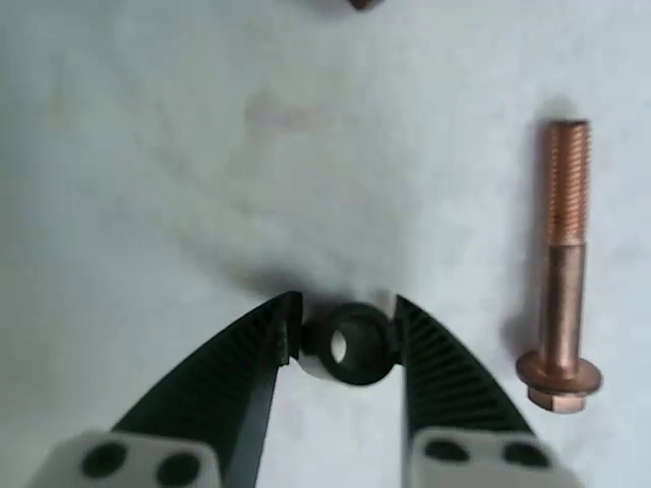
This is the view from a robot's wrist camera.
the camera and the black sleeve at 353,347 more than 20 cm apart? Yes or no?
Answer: no
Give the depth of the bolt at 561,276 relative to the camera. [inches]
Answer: 4.4 in
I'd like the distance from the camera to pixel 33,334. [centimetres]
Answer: 13.0 cm
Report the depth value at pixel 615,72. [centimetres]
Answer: 10.7 cm
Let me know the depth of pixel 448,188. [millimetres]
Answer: 115 mm
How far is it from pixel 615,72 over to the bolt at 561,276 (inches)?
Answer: 1.9 in
